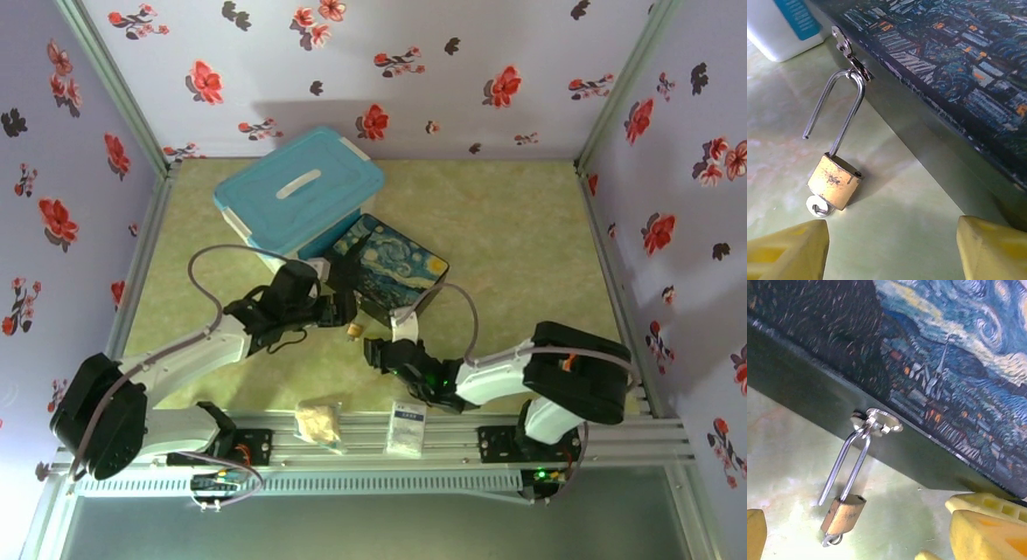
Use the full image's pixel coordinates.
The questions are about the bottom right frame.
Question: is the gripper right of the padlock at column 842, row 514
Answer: Yes

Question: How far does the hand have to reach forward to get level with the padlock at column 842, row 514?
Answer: 5.0 cm.

